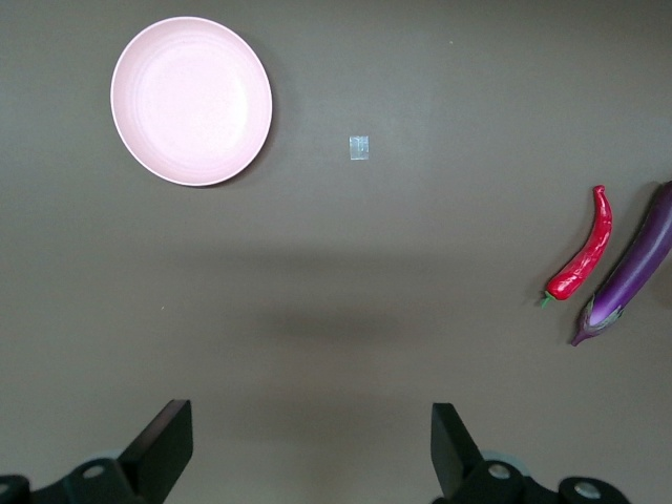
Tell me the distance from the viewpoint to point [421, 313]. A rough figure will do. The distance between the lens and point [421, 313] is 0.57 m.
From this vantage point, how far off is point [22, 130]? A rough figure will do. The depth of point [22, 130] is 0.53 m.
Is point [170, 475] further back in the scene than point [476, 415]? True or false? false
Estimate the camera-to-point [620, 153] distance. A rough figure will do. Measured from the camera, point [620, 153] is 0.53 m away.
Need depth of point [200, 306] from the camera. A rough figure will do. Seen from the camera, point [200, 306] lies at a depth of 0.57 m.
